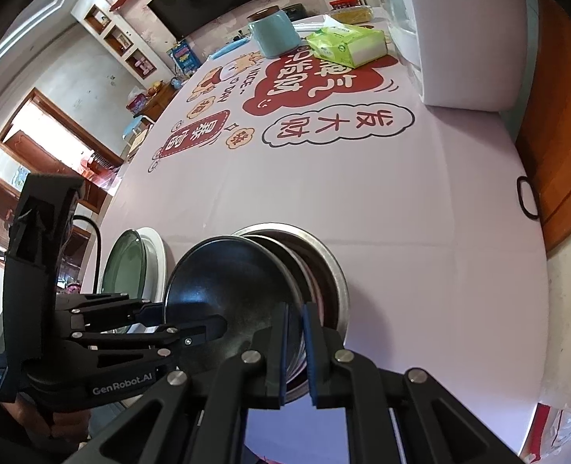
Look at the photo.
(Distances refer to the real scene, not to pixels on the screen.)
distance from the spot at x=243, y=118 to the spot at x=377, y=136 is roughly 25.0 cm
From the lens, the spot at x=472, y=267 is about 15.9 cm away.
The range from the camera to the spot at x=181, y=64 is 191.0 cm.
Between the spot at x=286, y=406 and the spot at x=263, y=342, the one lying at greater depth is the spot at x=286, y=406.
